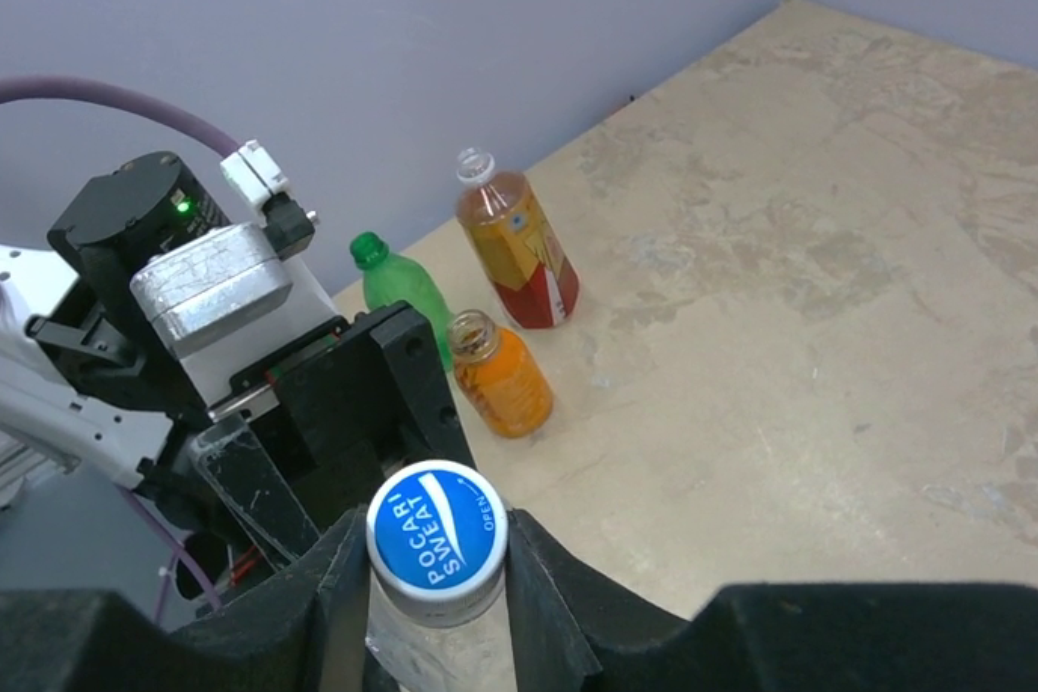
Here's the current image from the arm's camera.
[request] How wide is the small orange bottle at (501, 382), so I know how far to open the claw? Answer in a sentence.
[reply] Side to side, the width of the small orange bottle at (501, 382) is about 6.0 cm.
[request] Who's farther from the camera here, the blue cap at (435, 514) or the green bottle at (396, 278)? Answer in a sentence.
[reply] Between the blue cap at (435, 514) and the green bottle at (396, 278), the more distant from the lens is the green bottle.
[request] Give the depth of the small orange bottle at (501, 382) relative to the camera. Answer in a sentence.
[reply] Seen from the camera, the small orange bottle at (501, 382) lies at a depth of 50.4 cm.
